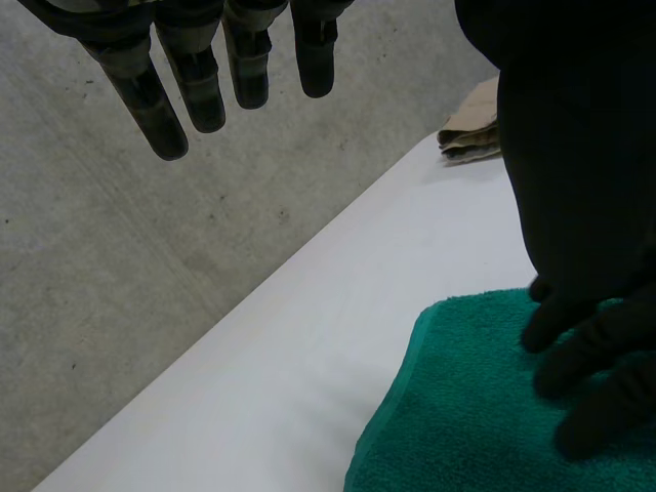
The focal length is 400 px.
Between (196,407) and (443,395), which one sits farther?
(196,407)

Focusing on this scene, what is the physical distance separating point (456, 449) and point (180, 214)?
1.945ft

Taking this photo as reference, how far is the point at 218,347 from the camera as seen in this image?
602 mm

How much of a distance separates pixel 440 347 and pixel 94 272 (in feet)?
1.83

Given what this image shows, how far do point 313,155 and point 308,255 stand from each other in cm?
22.1

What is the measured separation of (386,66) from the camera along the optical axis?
0.92 metres

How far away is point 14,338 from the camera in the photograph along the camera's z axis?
1.845 feet

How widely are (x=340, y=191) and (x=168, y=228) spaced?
0.35m

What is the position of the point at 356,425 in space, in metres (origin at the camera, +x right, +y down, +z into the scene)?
(0.021, 0.136, 0.308)

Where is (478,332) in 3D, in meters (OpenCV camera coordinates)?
(0.096, 0.053, 0.258)

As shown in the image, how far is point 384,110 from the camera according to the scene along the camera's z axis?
0.91 metres

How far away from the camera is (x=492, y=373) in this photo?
23.2cm

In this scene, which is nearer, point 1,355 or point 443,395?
point 443,395

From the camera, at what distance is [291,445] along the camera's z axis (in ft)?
1.08

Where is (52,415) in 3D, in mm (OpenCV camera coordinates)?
(-405, 244, 585)

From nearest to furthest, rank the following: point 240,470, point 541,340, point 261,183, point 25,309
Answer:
1. point 541,340
2. point 240,470
3. point 25,309
4. point 261,183

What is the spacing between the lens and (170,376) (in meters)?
0.62

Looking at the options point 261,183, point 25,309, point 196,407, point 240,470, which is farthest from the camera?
point 261,183

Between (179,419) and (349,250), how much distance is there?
1.069ft

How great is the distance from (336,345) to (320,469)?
139mm

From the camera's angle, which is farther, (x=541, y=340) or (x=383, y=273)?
(x=383, y=273)

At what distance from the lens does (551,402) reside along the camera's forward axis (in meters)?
0.20

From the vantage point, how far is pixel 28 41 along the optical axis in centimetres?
57.3
